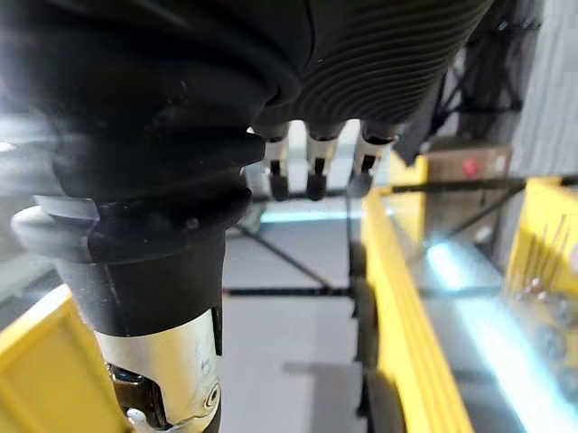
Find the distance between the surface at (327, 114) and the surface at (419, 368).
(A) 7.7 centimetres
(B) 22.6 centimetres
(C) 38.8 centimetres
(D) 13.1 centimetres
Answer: (C)
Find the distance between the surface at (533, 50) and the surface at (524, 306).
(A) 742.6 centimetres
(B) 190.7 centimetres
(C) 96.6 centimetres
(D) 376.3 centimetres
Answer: (C)
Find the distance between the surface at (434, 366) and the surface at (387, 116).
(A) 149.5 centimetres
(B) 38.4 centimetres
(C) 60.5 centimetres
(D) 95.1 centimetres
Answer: (B)
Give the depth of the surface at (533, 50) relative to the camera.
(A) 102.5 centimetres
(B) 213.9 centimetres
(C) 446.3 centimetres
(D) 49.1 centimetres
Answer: (A)
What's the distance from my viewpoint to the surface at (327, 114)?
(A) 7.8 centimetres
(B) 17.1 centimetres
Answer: (A)
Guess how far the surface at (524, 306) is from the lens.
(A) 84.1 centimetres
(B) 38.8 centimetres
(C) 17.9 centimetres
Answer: (A)
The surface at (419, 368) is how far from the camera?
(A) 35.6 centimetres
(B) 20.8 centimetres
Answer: (A)
